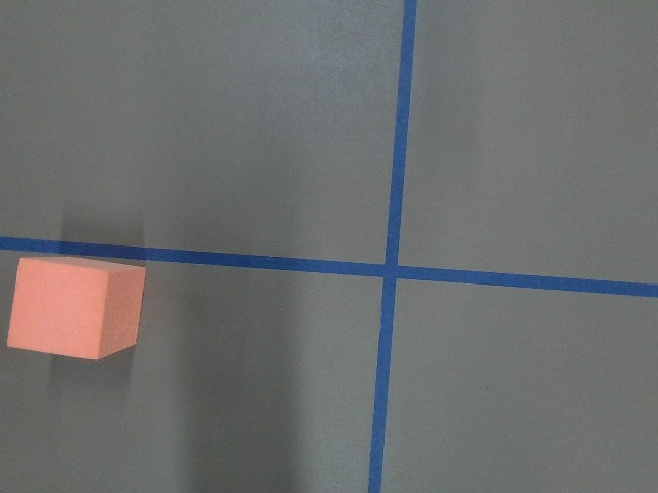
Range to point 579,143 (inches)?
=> 14.6 inches
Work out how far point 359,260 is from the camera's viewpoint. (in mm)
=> 371 millimetres
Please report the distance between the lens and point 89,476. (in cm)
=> 37.2 centimetres
